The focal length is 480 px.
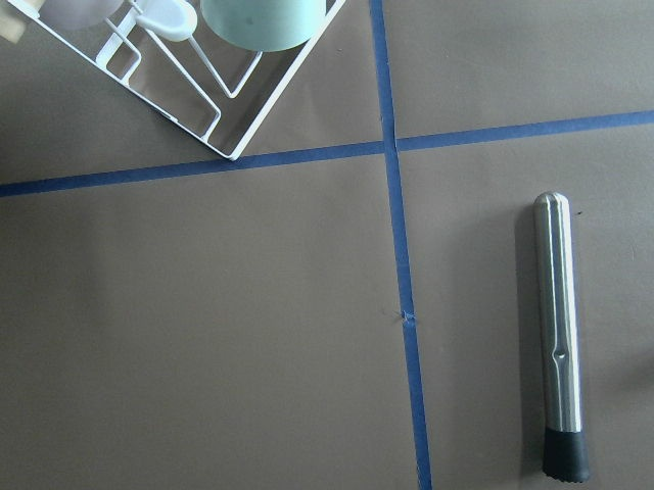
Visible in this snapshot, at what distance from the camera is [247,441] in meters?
0.370

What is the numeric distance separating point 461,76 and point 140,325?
0.314 metres

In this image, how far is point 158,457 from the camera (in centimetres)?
37.3

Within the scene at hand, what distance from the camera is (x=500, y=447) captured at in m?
0.361

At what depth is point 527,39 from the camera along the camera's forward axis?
0.359 meters

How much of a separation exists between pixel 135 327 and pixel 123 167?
12.6cm

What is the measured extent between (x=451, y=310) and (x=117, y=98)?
0.308 metres

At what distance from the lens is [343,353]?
0.367 metres

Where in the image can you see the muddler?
[561,342]

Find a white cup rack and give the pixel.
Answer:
[205, 92]

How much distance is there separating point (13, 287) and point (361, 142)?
29.8 centimetres

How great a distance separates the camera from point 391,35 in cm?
36.4

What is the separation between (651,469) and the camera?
356 mm

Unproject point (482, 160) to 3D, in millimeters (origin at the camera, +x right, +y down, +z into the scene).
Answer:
(118, -66, 361)

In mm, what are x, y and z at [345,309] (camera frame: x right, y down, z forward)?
(14, 48, 367)

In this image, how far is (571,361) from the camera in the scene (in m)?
0.340
